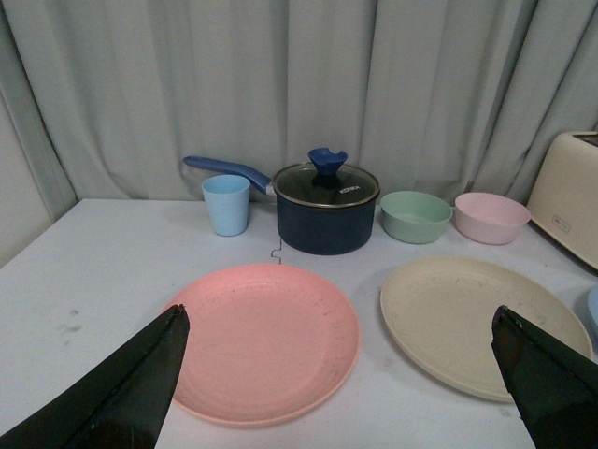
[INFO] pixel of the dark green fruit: Can't see any dark green fruit
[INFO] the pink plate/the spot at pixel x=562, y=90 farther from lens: The spot at pixel x=562, y=90
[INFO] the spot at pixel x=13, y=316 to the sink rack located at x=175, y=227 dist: Not found
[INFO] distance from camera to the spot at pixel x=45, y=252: 57.2 centimeters
